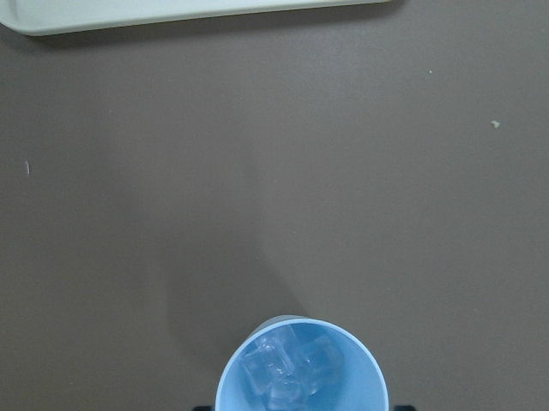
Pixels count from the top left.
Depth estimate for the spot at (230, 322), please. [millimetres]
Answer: Approximately 260 millimetres.
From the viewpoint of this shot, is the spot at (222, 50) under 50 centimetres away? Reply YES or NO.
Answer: YES
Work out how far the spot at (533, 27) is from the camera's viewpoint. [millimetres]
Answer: Depth: 295 millimetres.
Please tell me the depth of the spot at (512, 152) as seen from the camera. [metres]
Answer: 0.282 metres.
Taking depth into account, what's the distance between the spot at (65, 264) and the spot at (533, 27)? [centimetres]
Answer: It's about 37.2 centimetres.
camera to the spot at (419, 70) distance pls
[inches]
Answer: Close to 11.3 inches.
